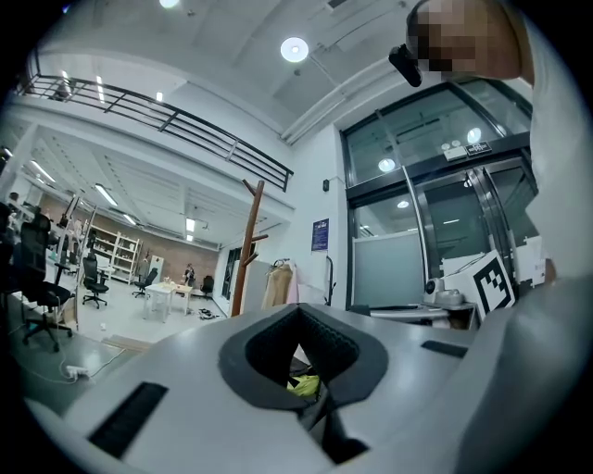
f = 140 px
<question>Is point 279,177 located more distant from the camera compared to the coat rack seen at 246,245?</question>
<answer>Yes.</answer>
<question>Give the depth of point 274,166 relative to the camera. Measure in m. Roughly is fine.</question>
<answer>Roughly 2.99 m.</answer>
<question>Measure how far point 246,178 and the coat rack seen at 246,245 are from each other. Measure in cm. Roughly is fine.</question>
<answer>I get 200 cm.</answer>
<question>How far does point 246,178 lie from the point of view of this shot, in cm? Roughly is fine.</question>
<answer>217 cm or so.</answer>
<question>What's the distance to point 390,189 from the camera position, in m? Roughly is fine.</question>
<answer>The camera is 1.72 m from point 390,189.</answer>
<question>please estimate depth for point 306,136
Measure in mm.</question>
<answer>Point 306,136 sits about 3202 mm away.</answer>
